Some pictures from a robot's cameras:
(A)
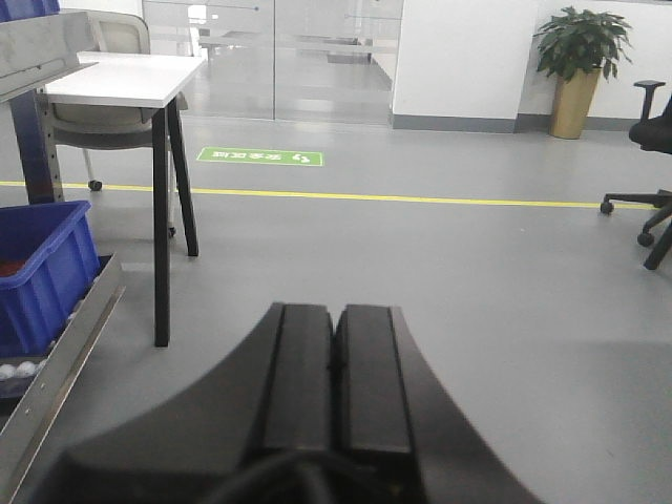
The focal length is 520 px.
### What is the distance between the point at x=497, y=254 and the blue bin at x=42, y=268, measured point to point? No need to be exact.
about 1.8 m

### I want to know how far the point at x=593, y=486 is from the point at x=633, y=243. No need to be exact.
about 1.6 m

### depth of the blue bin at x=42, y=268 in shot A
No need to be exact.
about 1.0 m

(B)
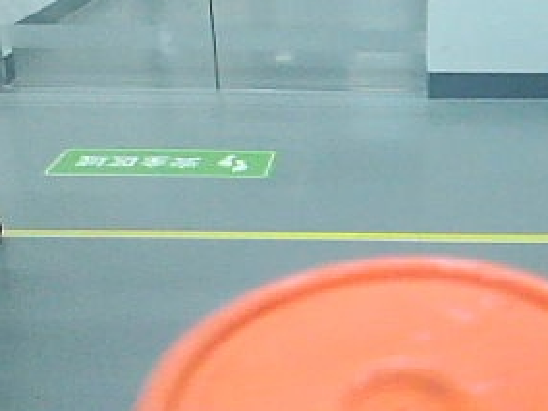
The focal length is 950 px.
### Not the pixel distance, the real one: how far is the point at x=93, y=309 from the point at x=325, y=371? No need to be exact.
about 2.4 m

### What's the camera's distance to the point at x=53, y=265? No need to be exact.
about 2.7 m

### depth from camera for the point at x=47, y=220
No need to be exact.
about 2.9 m

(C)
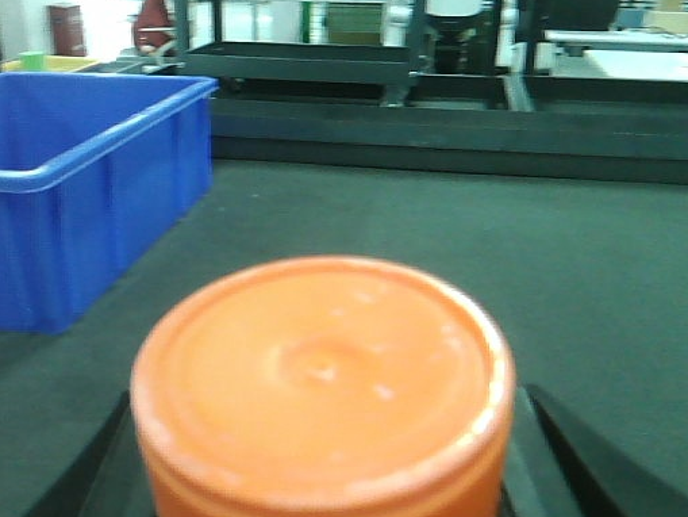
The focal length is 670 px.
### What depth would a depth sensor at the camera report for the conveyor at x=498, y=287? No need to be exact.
about 0.8 m

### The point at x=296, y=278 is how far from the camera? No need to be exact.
about 0.1 m

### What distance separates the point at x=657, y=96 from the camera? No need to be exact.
about 1.9 m

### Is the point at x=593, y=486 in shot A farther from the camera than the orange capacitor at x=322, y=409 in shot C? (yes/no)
yes

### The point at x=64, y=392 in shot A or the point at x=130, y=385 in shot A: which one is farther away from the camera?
the point at x=130, y=385 in shot A

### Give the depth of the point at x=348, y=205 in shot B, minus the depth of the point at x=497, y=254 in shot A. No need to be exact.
0.8 m

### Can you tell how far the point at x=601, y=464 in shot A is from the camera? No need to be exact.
about 1.2 m

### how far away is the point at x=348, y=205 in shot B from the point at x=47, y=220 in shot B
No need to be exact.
about 0.9 m

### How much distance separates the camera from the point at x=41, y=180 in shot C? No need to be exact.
about 0.6 m

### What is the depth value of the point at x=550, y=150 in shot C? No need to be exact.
about 1.1 m

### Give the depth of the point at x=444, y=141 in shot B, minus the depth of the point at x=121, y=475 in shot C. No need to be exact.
3.4 m

